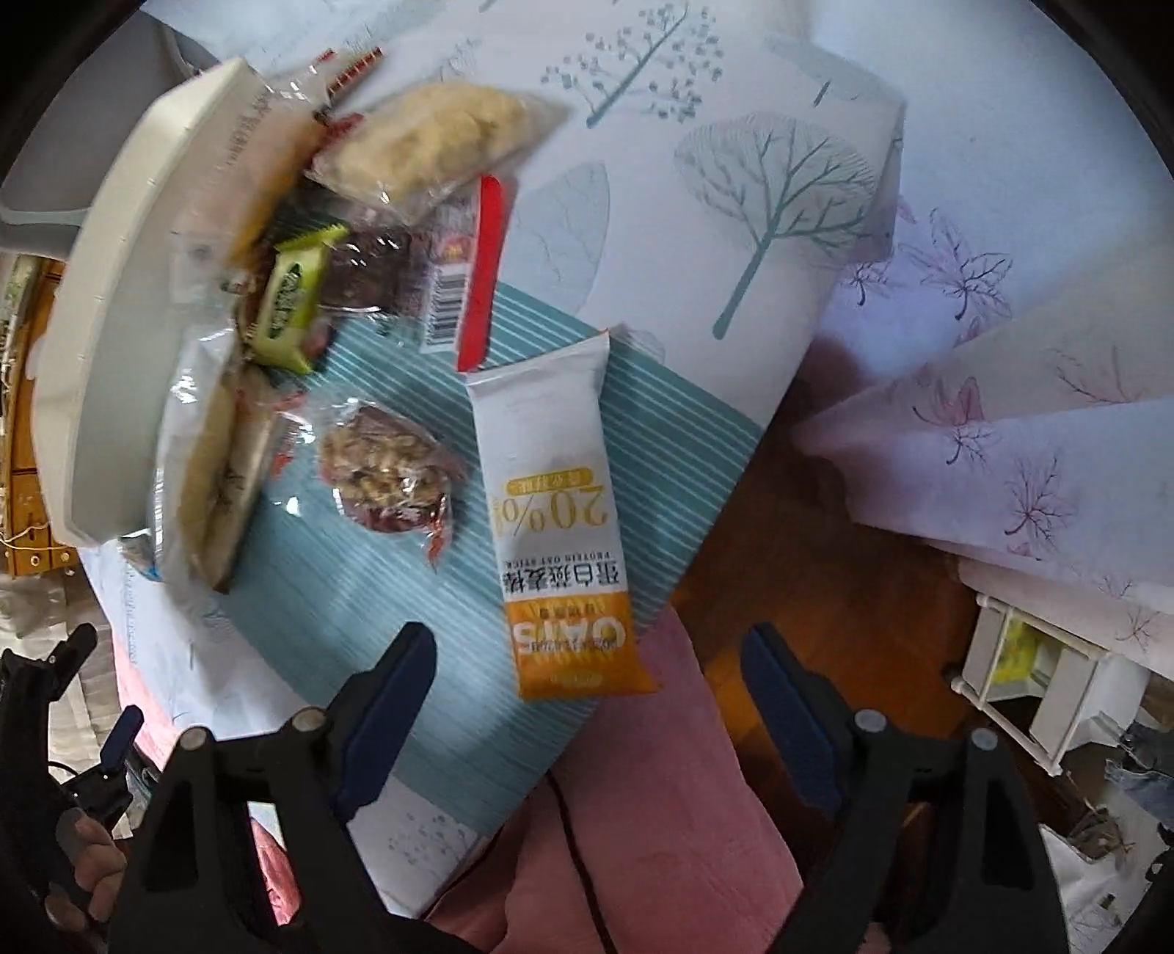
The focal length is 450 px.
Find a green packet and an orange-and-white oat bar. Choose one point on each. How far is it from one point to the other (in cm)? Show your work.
Green packet: at (290, 301), depth ≈ 15.4 cm
Orange-and-white oat bar: at (557, 514), depth ≈ 14.1 cm
Difference in the image plane ≈ 15.5 cm
Depth difference = 15.4 − 14.1 = 1.3 cm
Total distance = √(difference in the image plane² + depth difference²) = √(15.5² + 1.3²) = 15.6 cm
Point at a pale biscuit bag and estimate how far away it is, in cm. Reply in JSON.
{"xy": [439, 139], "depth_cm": 11.8}
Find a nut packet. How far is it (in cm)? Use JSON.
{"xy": [386, 470], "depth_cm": 14.3}
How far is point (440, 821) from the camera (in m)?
0.183
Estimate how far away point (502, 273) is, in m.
0.157
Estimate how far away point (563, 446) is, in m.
0.142
